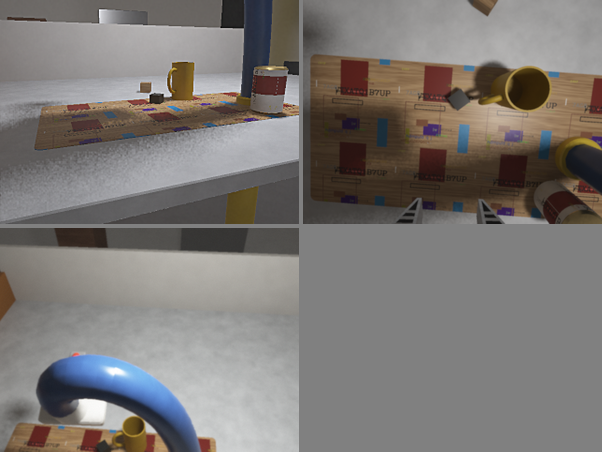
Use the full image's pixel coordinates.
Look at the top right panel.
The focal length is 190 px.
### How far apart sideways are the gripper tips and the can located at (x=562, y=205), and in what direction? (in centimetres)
Right: 19.2 cm.

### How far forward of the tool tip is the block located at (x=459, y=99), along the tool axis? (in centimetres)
Approximately 26.0 cm.

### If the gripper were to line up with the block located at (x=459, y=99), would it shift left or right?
Right.

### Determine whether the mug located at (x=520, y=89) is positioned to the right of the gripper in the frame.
Yes.

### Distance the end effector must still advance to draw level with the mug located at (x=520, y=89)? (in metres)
Approximately 0.286 m.

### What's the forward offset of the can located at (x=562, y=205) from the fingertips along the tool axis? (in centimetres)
Approximately 14.3 cm.

